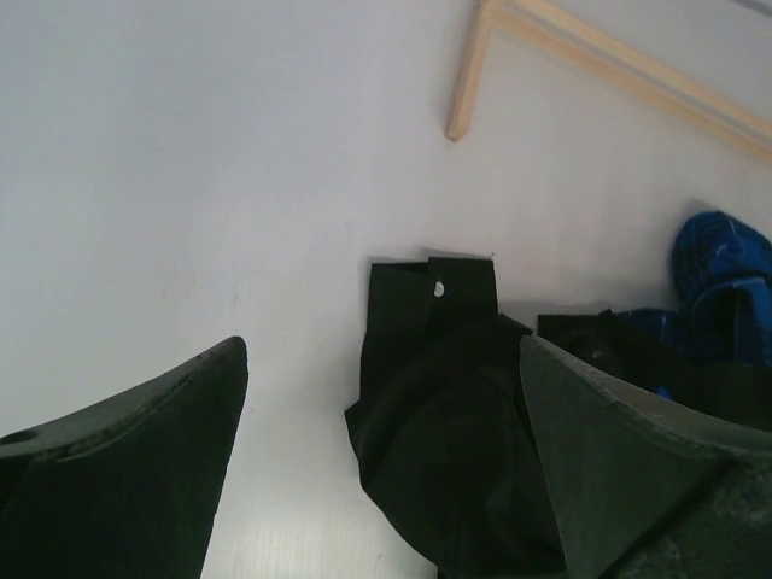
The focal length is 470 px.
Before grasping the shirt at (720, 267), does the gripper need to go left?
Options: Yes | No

No

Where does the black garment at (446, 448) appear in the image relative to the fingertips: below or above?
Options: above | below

below

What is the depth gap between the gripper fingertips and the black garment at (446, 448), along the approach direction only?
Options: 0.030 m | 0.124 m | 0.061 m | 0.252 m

0.030 m

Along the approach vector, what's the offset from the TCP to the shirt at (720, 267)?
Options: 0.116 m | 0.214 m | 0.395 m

0.214 m

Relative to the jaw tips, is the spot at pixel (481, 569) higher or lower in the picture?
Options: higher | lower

lower

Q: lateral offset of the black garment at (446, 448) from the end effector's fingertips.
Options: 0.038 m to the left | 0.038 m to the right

0.038 m to the right

